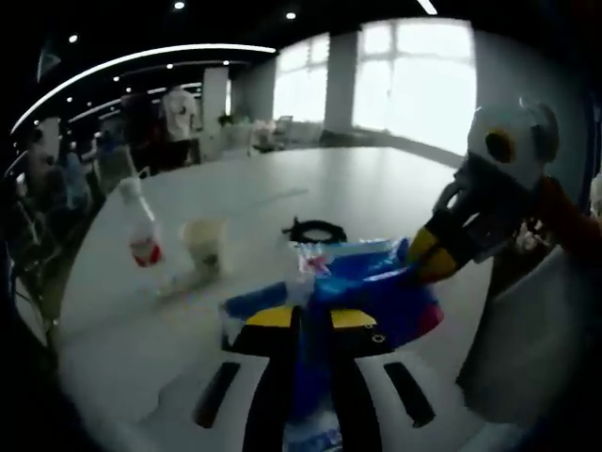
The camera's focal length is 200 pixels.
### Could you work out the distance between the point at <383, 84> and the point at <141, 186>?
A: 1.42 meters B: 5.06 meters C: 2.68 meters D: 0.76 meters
C

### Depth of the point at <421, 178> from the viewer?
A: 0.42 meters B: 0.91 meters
B

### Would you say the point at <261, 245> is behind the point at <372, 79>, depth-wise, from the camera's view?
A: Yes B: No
B

